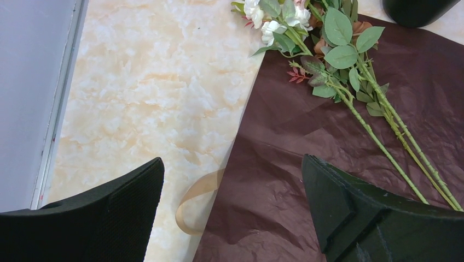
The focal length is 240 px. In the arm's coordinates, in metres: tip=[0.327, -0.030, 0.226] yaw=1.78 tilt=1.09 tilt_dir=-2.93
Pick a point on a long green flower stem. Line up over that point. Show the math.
Long green flower stem: pixel (340, 89)
Spot straight below the gripper: (236, 174)
Error right in the picture ≈ 0.156 m
Error up in the picture ≈ 0.122 m
Picture right, in the arm's axes = (cos(yaw), sin(yaw)) = (cos(1.78), sin(1.78)) = (-0.208, 0.978)
Picture up, in the arm's axes = (-sin(yaw), cos(yaw)) = (-0.978, -0.208)
Move = error right * picture right + error up * picture up = 0.156 * (-0.208, 0.978) + 0.122 * (-0.978, -0.208) = (-0.152, 0.127) m
Goal = tip + move = (0.327, -0.030) + (-0.152, 0.127) = (0.175, 0.097) m
Length of the move = sqrt((-0.152)^2 + 0.127^2) = 0.198 m
Lined up already (within 0.02 m)? 0.198 >= 0.02, so no
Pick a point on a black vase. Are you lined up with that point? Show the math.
Black vase: pixel (415, 13)
Spot straight below the gripper: (236, 174)
Error right in the picture ≈ 0.278 m
Error up in the picture ≈ 0.244 m
Picture right, in the arm's axes = (cos(yaw), sin(yaw)) = (cos(1.78), sin(1.78)) = (-0.208, 0.978)
Picture up, in the arm's axes = (-sin(yaw), cos(yaw)) = (-0.978, -0.208)
Move = error right * picture right + error up * picture up = 0.278 * (-0.208, 0.978) + 0.244 * (-0.978, -0.208) = (-0.296, 0.221) m
Goal = tip + move = (0.327, -0.030) + (-0.296, 0.221) = (0.031, 0.191) m
Length of the move = sqrt((-0.296)^2 + 0.221^2) = 0.369 m
Lined up (within 0.02 m)? 0.369 >= 0.02, so no
